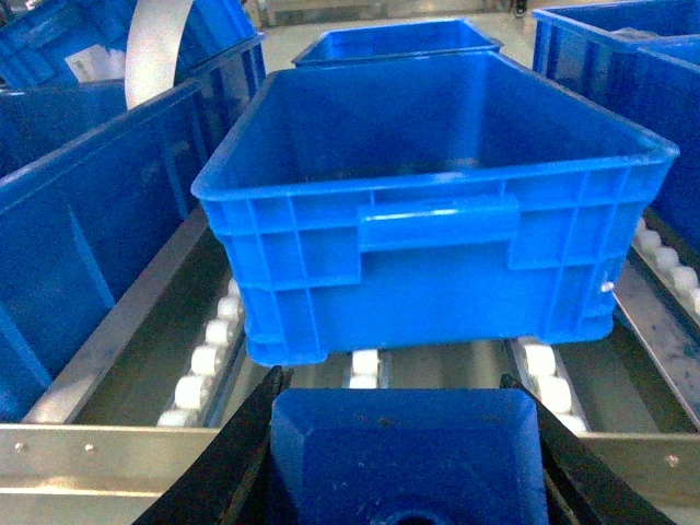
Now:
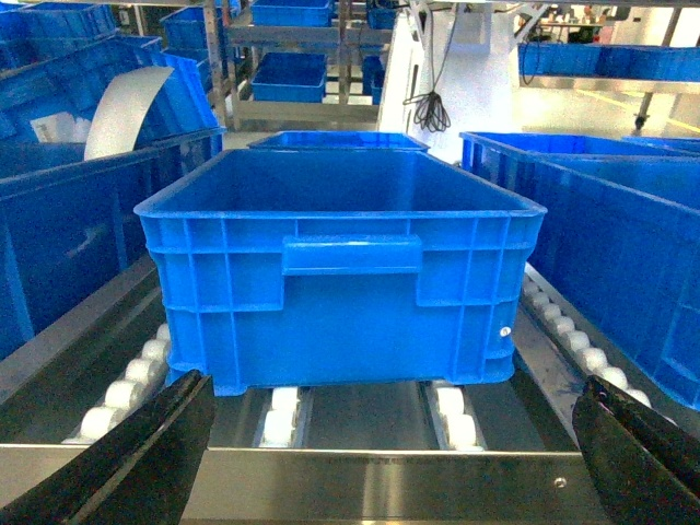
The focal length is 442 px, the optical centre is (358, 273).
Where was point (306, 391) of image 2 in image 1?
[386, 351]
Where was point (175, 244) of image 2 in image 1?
[240, 224]
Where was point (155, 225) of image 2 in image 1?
[217, 206]
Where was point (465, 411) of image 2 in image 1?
[557, 372]
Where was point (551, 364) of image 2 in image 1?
[659, 320]
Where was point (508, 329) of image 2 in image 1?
[610, 284]
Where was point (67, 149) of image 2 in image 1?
[107, 87]
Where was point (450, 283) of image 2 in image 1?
[548, 243]
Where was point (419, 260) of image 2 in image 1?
[515, 226]
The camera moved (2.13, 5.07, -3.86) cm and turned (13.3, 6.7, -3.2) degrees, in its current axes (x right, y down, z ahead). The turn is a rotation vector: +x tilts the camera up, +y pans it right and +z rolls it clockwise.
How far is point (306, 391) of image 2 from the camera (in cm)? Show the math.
In image 1: (386, 351)
Lens distortion: small
With the camera's turn undone = (386, 351) rotated by (-13.3, -6.7, 3.2) degrees = (326, 464)
Disparity in y = 464 − 391 = 73 px
Pixels from centre = 464 − 273 = 191 px
Depth = (focal length × move down − pixels from centre × move ahead) / disparity = (442 × 5.07 − 191 × (-3.86)) / 73 = (2240.94 − (-737.26)) / 73 = 2978.2 / 73 = 40.8 cm
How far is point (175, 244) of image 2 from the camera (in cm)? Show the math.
In image 1: (240, 224)
Lens distortion: small
With the camera's turn undone = (240, 224) rotated by (-13.3, -6.7, 3.2) degrees = (183, 319)
Disparity in y = 319 − 244 = 75 px
Pixels from centre = 319 − 273 = 46 px
Depth = (focal length × move down − pixels from centre × move ahead) / disparity = (442 × 5.07 − 46 × (-3.86)) / 75 = (2240.94 − (-177.56)) / 75 = 2418.5 / 75 = 32.2 cm
